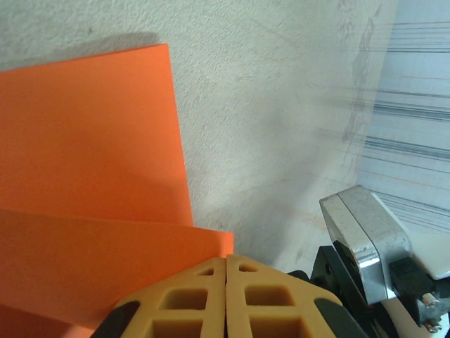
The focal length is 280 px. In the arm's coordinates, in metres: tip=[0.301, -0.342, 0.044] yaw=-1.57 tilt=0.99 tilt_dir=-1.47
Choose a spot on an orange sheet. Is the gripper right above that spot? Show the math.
Orange sheet: at (91, 142)
Going straight down, the gripper lands at: (167, 240)
Offset right in the picture ≈ -0.025 m
Offset up in the picture ≈ 0.046 m
Picture right, in the arm's axes = (cos(yaw), sin(yaw)) = (cos(-1.57), sin(-1.57)) = (0.001, -1.000)
Picture up, in the arm's axes = (-sin(yaw), cos(yaw)) = (1.000, 0.001)
Move = offset right × picture right + offset up × picture up = -0.025 × (0.001, -1.000) + 0.046 × (1.000, 0.001) = (0.046, 0.025) m
Goal = tip + move = (0.301, -0.342) + (0.046, 0.025) = (0.347, -0.317) m
Distance to move = √(0.046² + 0.025²) = 0.052 m
Lined up (within 0.02 m)? 0.052 ≥ 0.02, so no
